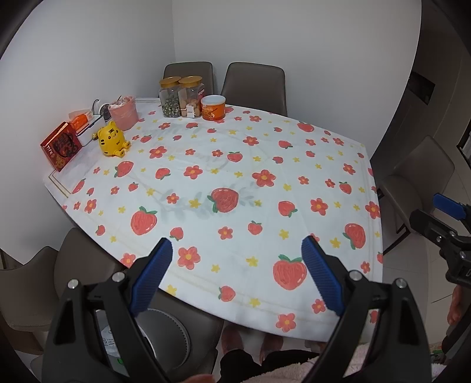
> How far from the camera would you say the pink bucket is? (Unit: centimeters)
Depth: 63.3 cm.
> How far from the camera would you say the orange can is? (Unit: centimeters)
Depth: 66.8 cm.
> How far from the camera would you say the table is? (Unit: centimeters)
Depth: 53.2 cm.
> How far from the camera would you say the yellow tiger toy is? (Unit: centimeters)
Depth: 53.6 cm.
> How far from the camera would you say the white tray is? (Unit: centimeters)
Depth: 62.8 cm.
> Give your best guess for how wide the orange can is. (Unit: centimeters)
Around 10.0 cm, I'd say.
